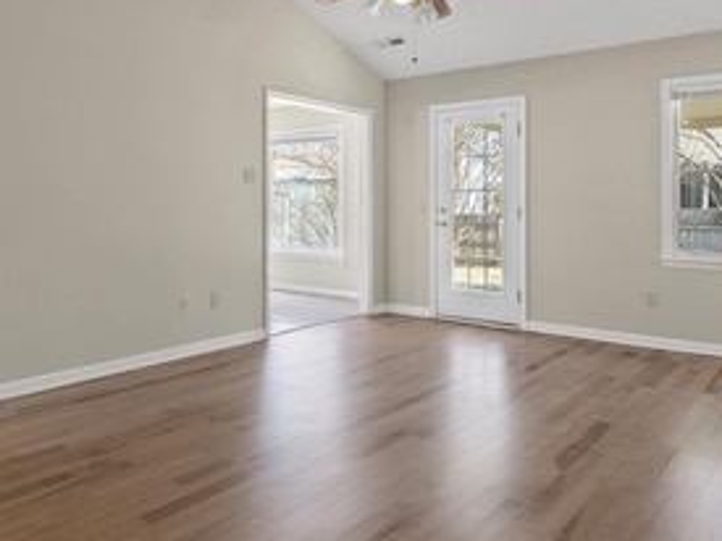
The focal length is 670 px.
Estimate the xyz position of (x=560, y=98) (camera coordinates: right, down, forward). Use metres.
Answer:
(1.64, -1.50, 5.97)

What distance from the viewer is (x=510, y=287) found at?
6.43 m

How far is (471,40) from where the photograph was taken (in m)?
5.78

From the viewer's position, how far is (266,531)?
242 centimetres

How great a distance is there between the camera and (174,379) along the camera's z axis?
422cm

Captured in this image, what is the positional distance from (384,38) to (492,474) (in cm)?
413

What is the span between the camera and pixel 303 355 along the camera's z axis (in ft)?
16.6

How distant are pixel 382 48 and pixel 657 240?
9.12 ft

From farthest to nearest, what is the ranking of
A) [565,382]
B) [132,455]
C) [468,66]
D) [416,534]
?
[468,66]
[565,382]
[132,455]
[416,534]

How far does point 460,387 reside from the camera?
4.39 metres

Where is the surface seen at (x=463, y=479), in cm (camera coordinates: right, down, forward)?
(38, 84, 298)

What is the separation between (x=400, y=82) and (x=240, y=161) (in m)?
2.44

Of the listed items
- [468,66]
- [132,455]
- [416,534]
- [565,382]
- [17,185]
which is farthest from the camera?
[468,66]

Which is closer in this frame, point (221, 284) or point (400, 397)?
point (400, 397)

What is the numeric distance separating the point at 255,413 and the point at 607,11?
389cm

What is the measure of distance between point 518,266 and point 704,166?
1626mm

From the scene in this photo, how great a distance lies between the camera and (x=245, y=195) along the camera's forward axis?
514cm

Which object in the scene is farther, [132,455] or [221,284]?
[221,284]

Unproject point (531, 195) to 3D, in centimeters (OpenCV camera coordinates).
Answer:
(143, -69, 619)

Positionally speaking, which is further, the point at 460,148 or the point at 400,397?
the point at 460,148

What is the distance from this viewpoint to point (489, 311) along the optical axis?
657 cm

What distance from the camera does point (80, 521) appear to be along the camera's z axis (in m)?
2.39

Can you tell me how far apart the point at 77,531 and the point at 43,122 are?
2.42 metres
